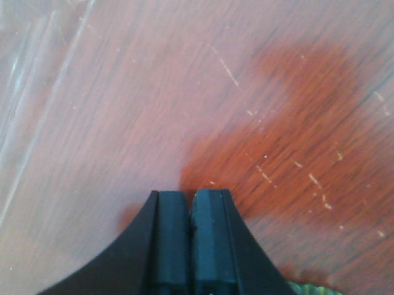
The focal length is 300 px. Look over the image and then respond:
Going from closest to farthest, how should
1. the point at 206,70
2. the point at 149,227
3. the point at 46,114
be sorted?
the point at 149,227 → the point at 206,70 → the point at 46,114

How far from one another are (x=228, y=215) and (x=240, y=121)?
34mm

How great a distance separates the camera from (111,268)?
0.224 feet

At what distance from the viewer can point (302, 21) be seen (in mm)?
95

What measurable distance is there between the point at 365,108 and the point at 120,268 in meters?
0.083

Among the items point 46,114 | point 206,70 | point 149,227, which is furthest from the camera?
point 46,114

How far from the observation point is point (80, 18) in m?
0.124

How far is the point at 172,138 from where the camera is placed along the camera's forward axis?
0.120 metres

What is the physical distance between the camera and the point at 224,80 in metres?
0.108

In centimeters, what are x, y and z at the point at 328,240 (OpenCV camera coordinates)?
(4.9, 3.7, 10.8)

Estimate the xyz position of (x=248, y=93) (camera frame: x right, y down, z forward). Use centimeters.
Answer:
(2.1, -1.4, 10.7)

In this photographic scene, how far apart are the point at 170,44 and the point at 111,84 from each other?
0.104ft

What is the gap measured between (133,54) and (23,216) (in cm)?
10.7

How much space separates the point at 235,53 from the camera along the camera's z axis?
0.343ft

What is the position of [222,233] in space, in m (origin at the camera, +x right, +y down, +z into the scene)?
(0.009, 0.028, 0.087)

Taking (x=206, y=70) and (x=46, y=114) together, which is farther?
(x=46, y=114)

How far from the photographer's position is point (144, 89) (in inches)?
4.75

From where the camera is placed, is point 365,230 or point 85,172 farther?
point 85,172

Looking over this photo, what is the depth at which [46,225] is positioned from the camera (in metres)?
0.158

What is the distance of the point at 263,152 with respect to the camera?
0.363ft

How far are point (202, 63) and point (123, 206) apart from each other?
7.4 cm

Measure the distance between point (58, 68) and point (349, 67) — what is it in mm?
112
